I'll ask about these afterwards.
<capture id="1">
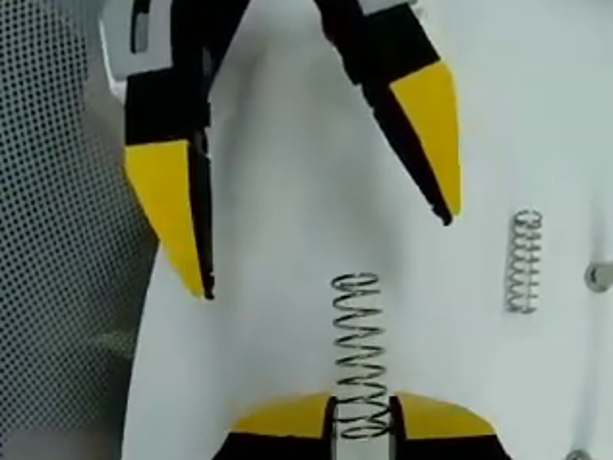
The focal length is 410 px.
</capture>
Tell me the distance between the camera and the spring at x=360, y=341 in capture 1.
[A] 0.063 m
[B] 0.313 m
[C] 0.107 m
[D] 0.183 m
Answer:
D
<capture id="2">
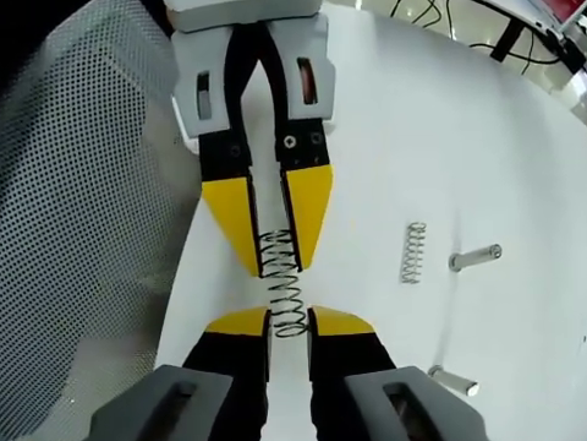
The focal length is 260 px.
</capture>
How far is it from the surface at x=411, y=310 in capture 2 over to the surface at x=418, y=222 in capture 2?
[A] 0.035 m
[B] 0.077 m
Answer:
B
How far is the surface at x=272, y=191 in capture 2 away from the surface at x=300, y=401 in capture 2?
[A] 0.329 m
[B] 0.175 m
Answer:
B
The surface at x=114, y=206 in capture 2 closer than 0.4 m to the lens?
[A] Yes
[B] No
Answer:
A
